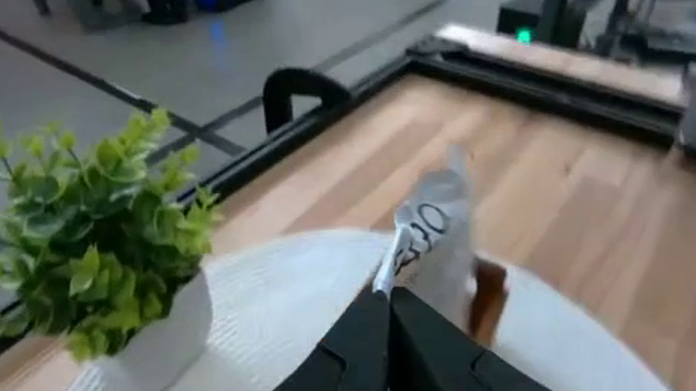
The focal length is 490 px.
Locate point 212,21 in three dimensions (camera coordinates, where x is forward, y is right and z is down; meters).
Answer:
(3.175, -0.864, -1.098)

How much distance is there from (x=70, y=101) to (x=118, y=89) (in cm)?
22.6

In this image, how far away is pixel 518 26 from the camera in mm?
1775

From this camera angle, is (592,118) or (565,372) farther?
(592,118)

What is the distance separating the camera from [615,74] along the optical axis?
591 millimetres

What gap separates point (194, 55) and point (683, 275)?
9.177 ft

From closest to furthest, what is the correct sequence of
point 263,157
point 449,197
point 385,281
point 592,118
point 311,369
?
1. point 311,369
2. point 385,281
3. point 449,197
4. point 263,157
5. point 592,118

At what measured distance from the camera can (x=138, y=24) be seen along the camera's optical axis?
3146 millimetres

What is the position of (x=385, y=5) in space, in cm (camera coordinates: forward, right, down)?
(338.9, 25.4, -128.1)

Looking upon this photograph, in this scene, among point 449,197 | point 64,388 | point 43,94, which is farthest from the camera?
point 43,94

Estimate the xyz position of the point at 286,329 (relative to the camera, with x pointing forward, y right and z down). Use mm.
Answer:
(323, -42, 90)

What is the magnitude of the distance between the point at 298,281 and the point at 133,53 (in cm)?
283.9

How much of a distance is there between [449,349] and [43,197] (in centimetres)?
20.4

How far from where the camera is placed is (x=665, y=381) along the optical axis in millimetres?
290

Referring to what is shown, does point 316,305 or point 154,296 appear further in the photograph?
point 316,305

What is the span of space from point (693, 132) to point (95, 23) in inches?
134.72

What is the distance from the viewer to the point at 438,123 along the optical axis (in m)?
0.530

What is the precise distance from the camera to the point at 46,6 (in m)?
3.326

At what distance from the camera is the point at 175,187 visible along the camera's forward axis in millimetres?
231

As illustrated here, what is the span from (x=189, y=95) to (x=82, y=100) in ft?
1.664

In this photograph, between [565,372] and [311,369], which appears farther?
[565,372]

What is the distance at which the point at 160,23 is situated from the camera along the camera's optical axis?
315.5 centimetres

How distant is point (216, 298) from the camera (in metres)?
0.345
